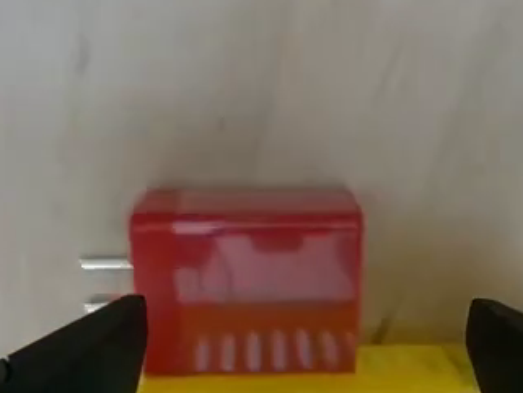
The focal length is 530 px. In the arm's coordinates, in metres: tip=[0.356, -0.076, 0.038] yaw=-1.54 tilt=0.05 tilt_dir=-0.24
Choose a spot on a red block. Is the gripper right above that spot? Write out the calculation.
Red block: at (246, 281)
Where the gripper would land: (296, 281)
Offset right in the image ≈ -0.012 m
Offset up in the image ≈ 0.000 m
Image right, in the arm's axes = (cos(yaw), sin(yaw)) = (cos(-1.54), sin(-1.54)) = (0.031, -1.000)
Image up, in the arm's axes = (-sin(yaw), cos(yaw)) = (1.000, 0.031)
Move = offset right × image right + offset up × image up = -0.012 × (0.031, -1.000) + 0.000 × (1.000, 0.031) = (0.000, 0.012) m
Goal = tip + move = (0.356, -0.076) + (0.000, 0.012) = (0.356, -0.064) m
Distance to move = √(0.000² + 0.012²) = 0.012 m
Lined up (within 0.02 m)? 0.012 < 0.02, so yes
